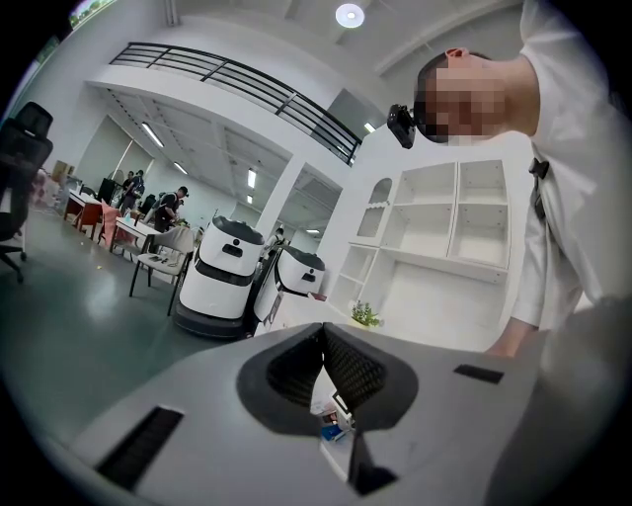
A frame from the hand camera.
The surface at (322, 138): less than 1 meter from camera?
no
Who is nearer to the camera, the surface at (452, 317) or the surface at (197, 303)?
the surface at (452, 317)
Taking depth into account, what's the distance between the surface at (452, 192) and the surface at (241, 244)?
1.664 meters
